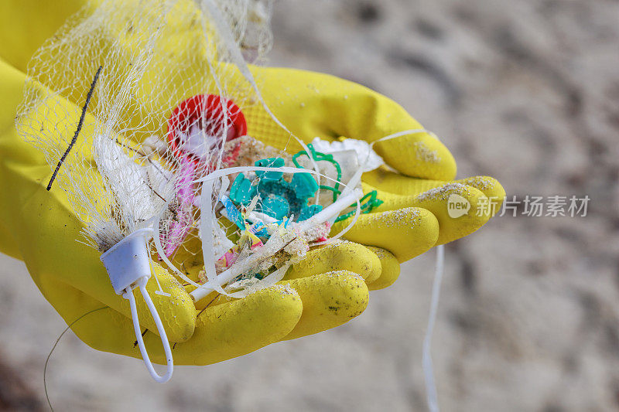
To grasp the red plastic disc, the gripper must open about 3.4cm.
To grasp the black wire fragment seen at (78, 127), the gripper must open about 0.2cm.
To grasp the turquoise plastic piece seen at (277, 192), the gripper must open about 2.9cm.
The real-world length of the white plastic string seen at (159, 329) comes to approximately 4.3cm.
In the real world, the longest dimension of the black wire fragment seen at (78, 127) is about 6.2cm.
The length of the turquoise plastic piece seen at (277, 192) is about 4.6cm.
